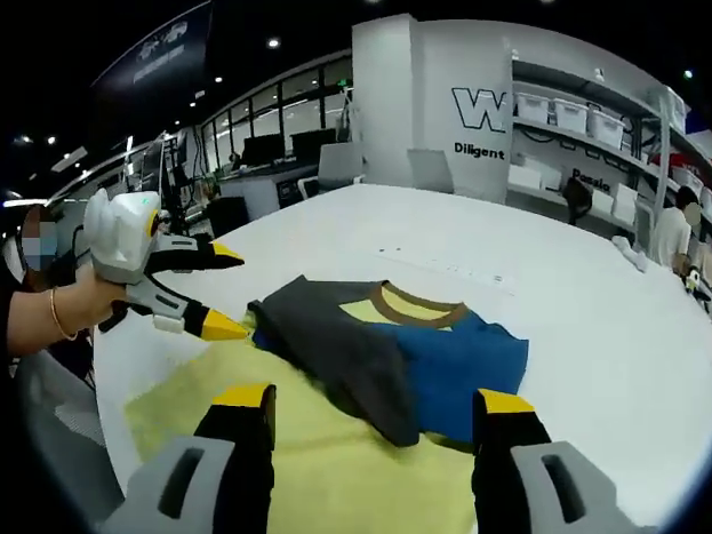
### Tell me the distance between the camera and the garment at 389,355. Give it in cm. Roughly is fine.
Approximately 24 cm.

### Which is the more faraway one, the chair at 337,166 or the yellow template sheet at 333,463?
The chair.

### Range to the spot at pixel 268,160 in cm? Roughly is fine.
Approximately 266 cm.

